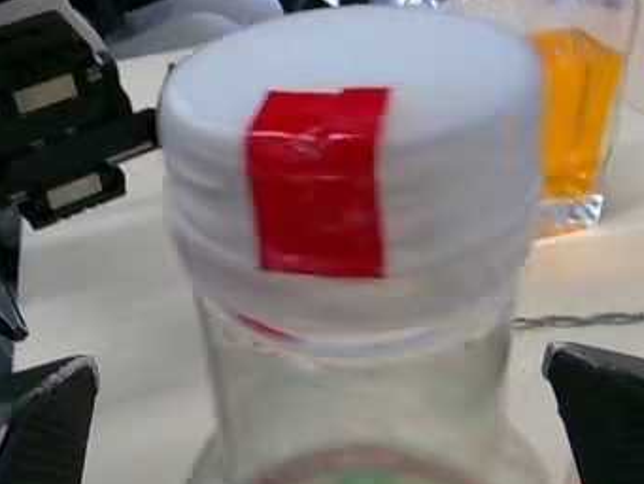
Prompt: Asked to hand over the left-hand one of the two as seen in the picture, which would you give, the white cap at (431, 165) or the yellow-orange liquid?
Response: the white cap

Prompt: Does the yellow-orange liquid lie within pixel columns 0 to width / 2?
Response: no

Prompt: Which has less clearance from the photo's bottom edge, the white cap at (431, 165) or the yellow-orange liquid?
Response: the white cap

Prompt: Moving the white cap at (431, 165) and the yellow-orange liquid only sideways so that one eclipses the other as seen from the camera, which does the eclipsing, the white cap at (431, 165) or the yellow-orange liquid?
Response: the white cap

